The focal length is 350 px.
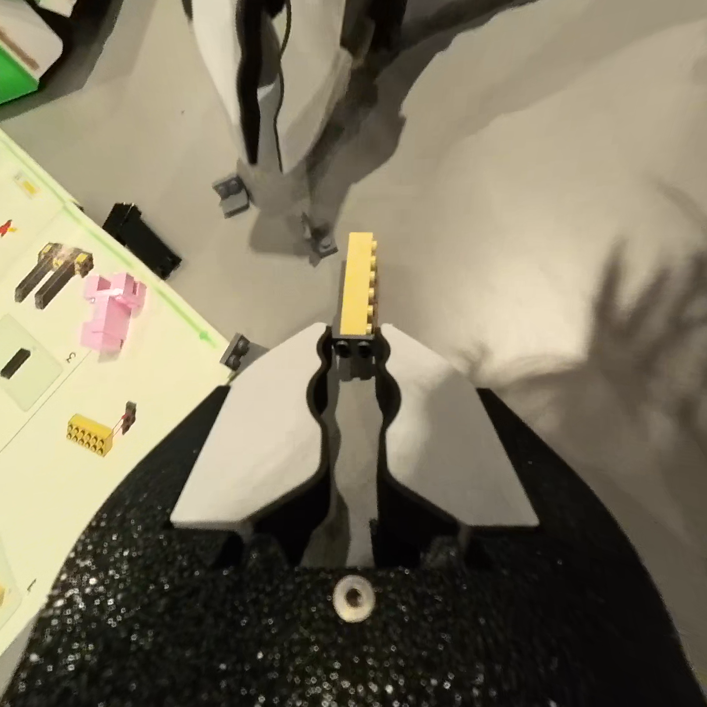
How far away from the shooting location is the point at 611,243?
0.138 meters

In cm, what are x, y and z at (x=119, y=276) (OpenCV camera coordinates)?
(-12.4, -4.1, 18.5)

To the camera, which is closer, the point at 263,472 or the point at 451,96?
the point at 263,472

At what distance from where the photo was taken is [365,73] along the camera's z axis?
20.6cm

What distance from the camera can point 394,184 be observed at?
17.6 centimetres

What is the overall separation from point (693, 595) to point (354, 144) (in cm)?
22.4

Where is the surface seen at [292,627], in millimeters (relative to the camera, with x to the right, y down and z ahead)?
(-8, 36, 47)

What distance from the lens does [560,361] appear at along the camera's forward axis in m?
0.130

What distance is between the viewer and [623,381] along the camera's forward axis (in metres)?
0.122

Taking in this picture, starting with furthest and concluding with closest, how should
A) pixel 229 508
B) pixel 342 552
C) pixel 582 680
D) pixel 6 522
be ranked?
pixel 6 522 > pixel 342 552 > pixel 229 508 > pixel 582 680

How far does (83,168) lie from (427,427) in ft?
1.050

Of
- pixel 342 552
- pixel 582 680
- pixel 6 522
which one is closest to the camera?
pixel 582 680

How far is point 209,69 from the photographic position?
155mm

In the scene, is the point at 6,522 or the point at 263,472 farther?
the point at 6,522

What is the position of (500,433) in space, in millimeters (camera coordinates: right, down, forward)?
(34, 19, 82)

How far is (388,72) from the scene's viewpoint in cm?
20.1

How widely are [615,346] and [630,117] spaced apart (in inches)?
4.10

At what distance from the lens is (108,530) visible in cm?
6.1

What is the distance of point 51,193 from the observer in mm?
254

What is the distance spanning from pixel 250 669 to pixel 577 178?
188 mm

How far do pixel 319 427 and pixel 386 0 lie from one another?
0.239 m

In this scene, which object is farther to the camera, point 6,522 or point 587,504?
point 6,522

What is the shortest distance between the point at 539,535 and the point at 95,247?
254 millimetres
